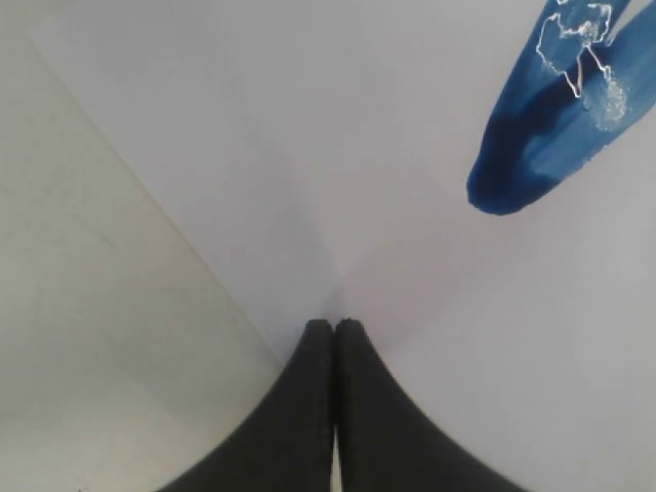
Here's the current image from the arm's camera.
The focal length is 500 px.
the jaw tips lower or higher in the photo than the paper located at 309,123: lower
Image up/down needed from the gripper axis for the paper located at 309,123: up
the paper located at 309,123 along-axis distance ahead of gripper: 22 mm
